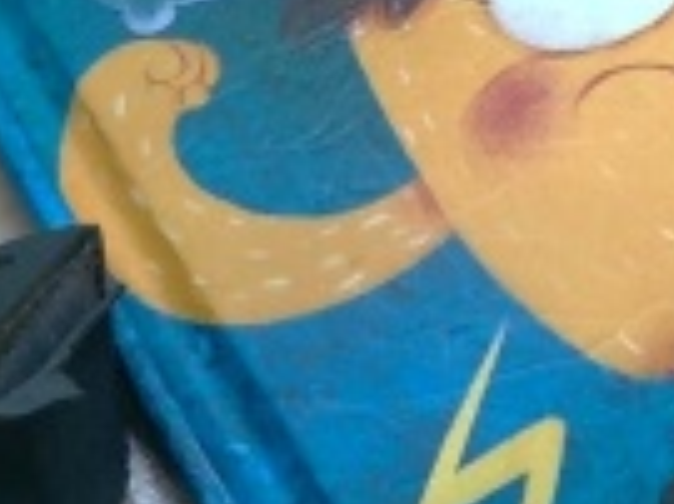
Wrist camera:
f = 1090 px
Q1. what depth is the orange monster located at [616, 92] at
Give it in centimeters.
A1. 10.6 centimetres

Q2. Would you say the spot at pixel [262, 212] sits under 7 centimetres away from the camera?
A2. no

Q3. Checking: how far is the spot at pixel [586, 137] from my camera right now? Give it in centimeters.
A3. 10.3 centimetres

